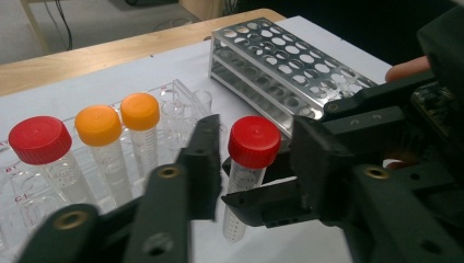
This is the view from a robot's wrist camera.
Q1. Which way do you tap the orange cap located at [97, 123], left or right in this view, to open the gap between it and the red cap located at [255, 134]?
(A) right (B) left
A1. B

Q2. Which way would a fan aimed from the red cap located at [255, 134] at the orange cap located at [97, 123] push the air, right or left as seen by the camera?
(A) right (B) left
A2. B

